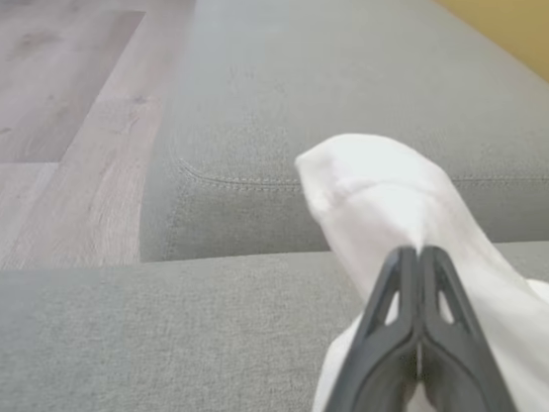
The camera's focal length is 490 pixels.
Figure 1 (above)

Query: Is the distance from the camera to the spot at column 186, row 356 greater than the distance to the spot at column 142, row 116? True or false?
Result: false
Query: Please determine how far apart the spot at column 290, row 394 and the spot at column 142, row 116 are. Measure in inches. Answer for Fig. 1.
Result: about 48 in
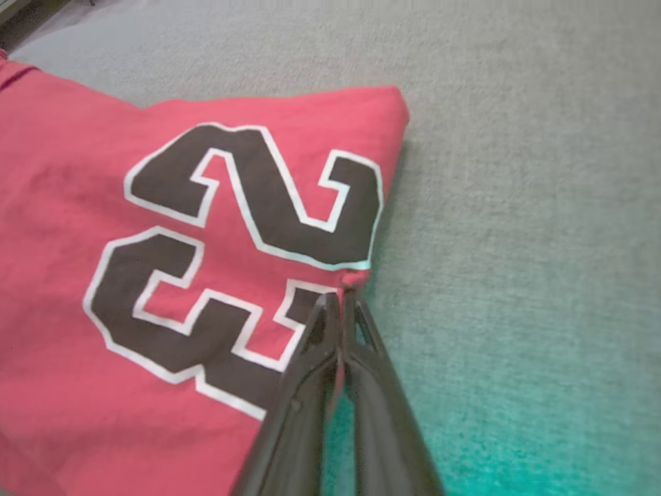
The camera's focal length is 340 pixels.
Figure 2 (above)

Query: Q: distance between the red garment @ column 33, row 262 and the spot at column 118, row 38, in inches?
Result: about 11 in
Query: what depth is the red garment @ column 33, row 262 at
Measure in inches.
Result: about 4 in
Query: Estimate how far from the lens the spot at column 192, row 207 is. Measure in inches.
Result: about 4 in
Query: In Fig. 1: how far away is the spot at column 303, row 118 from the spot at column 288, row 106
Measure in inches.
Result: about 1 in
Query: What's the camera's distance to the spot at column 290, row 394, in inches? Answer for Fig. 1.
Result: about 8 in
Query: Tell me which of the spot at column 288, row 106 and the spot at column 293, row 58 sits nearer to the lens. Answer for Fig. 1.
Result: the spot at column 288, row 106
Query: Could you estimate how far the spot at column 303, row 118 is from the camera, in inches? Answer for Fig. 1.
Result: about 20 in
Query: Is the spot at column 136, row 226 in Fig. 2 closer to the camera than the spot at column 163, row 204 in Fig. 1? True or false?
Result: true
